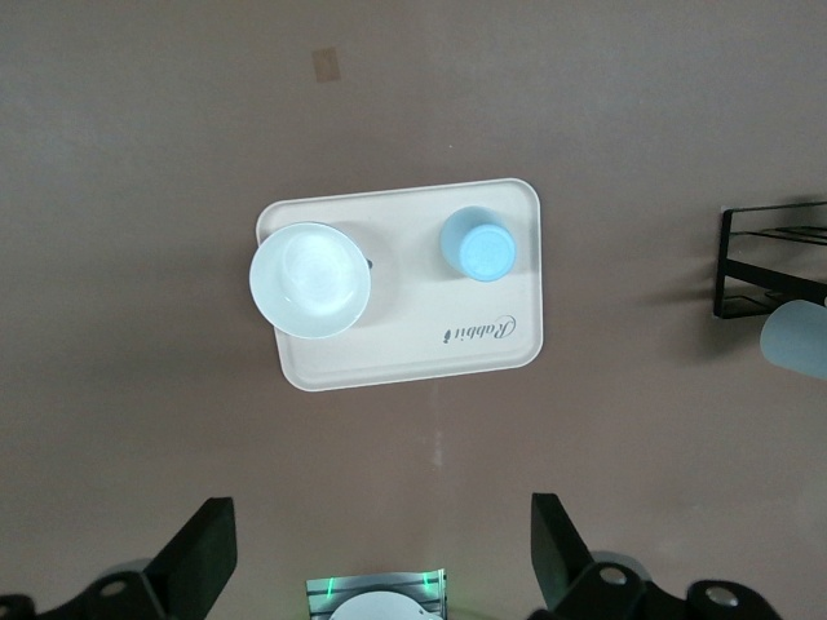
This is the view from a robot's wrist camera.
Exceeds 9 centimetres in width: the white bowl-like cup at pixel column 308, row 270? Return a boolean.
true
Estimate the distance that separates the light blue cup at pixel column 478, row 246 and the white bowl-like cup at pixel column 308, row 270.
18.7 centimetres
